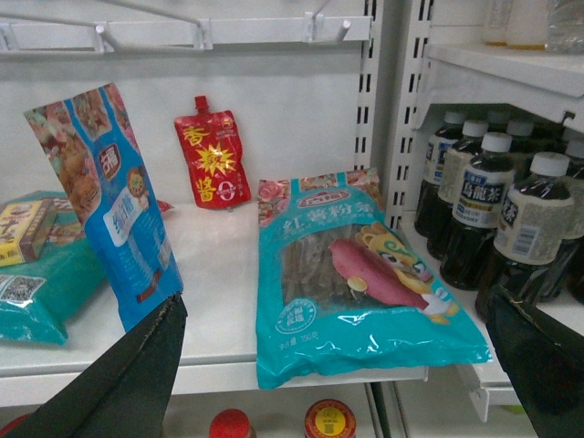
> How far would I have to move to get from the teal snack bag at x=349, y=301 to the red pouch at x=207, y=134 in a straight line?
14.5 inches
> Planning a pinch grasp on the red pouch: how wide is it?
3.6 inches
> Which object lies further away from the lens, the red pouch or the teal snack bag at x=349, y=301?
The red pouch
